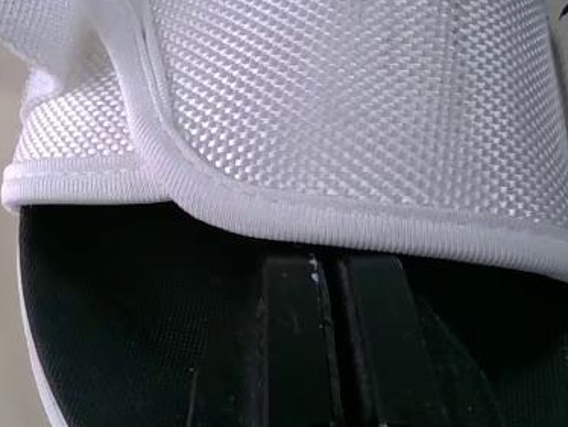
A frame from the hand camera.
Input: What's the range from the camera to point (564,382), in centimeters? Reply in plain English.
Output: Point (564,382) sits 10.2 cm from the camera.
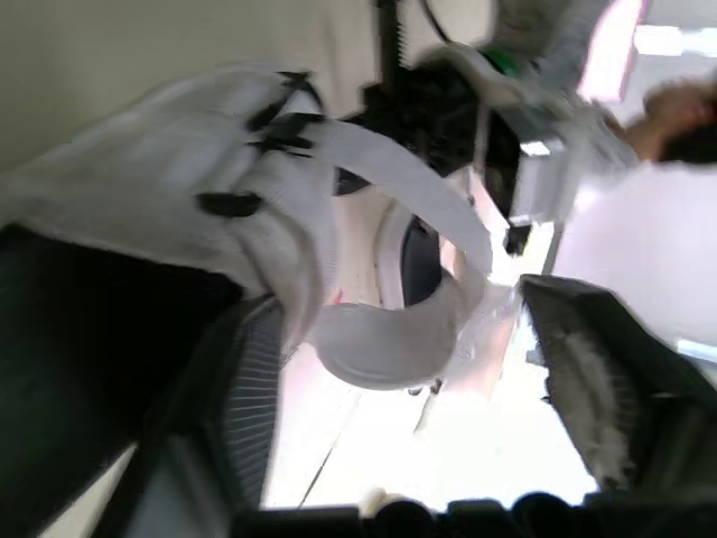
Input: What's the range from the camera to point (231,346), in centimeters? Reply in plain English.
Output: Point (231,346) sits 7.5 cm from the camera.
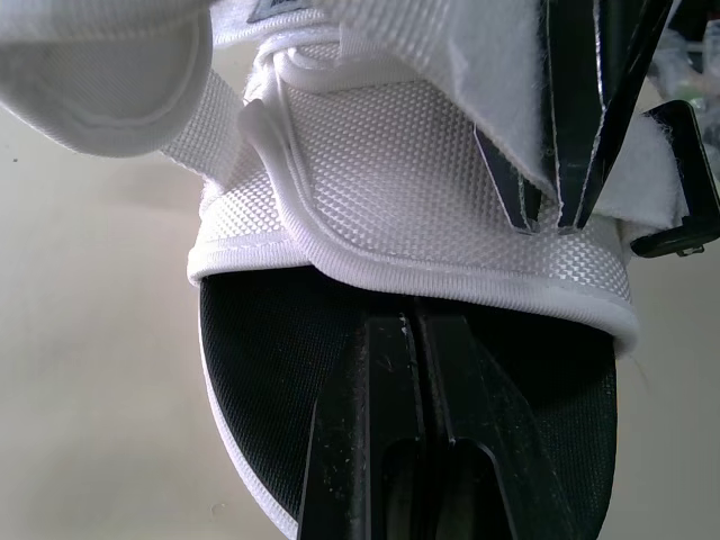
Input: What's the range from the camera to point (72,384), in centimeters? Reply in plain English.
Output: Point (72,384) sits 11.9 cm from the camera.
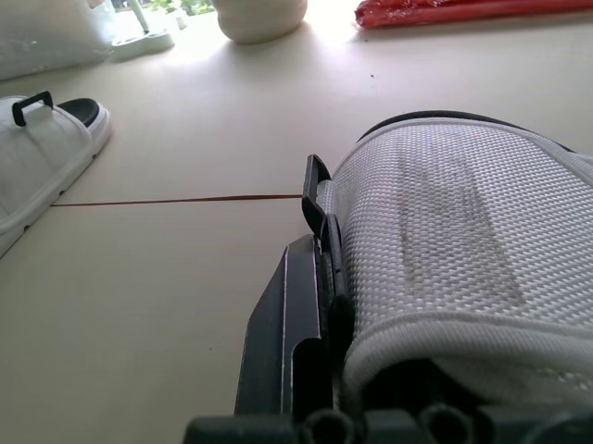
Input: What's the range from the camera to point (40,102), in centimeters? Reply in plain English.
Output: Point (40,102) sits 23.0 cm from the camera.
